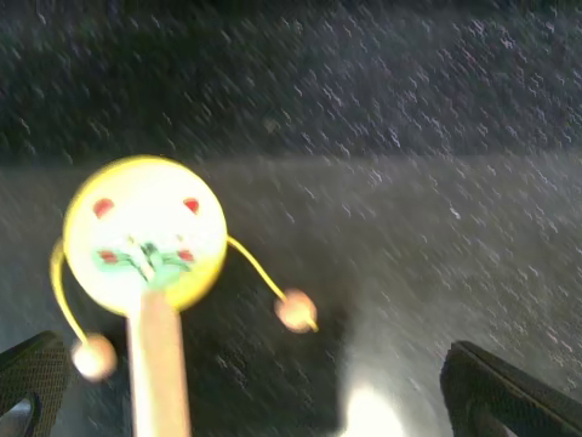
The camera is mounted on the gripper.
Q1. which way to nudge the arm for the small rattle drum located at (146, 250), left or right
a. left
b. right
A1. a.

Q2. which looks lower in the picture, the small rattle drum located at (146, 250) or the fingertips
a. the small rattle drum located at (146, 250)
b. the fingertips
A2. b.

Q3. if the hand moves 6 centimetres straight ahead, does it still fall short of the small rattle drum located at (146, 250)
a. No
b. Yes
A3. a.

